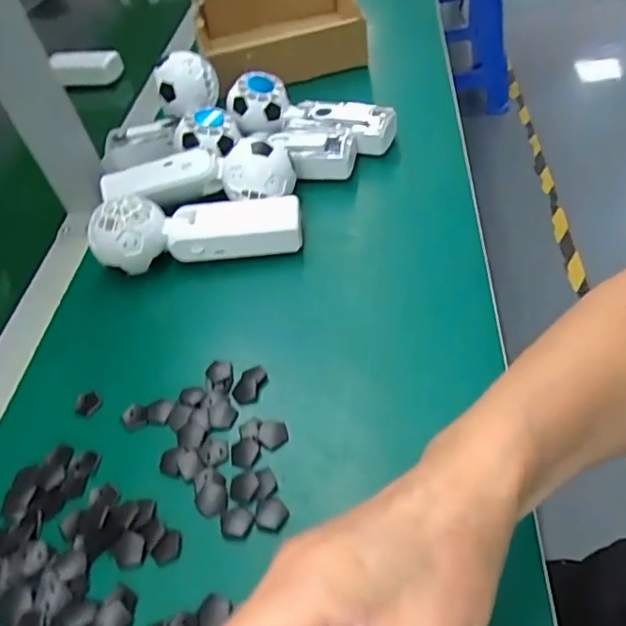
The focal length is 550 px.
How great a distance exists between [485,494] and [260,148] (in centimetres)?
34.1

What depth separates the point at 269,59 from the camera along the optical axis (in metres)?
0.658

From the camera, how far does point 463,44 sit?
6.799 ft

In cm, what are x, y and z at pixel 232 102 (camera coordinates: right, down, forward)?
(-8.0, -21.0, 54.9)

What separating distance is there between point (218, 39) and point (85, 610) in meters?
0.745

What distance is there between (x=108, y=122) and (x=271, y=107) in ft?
1.166

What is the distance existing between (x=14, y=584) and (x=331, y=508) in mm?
179

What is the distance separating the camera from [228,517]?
31.6cm

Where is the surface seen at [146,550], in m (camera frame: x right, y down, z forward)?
(-0.093, 0.133, 0.307)

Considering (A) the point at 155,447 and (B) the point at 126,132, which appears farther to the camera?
(B) the point at 126,132

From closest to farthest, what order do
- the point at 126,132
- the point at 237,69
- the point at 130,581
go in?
the point at 130,581
the point at 126,132
the point at 237,69

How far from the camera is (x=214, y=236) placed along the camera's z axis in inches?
17.36

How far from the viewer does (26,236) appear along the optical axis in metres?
0.541

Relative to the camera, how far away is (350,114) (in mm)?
543

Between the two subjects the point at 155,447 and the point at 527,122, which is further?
the point at 527,122

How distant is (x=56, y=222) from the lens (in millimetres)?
546

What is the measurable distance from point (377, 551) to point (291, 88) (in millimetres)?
595

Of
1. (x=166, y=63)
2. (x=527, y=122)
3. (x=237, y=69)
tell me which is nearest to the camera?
(x=166, y=63)

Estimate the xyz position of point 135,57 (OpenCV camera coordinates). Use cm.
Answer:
(-36.3, -52.2, 112.6)

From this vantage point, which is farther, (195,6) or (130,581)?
(195,6)

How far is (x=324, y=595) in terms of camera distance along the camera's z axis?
171 millimetres

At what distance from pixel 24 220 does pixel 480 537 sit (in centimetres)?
51.0

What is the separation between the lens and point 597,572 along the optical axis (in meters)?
0.400
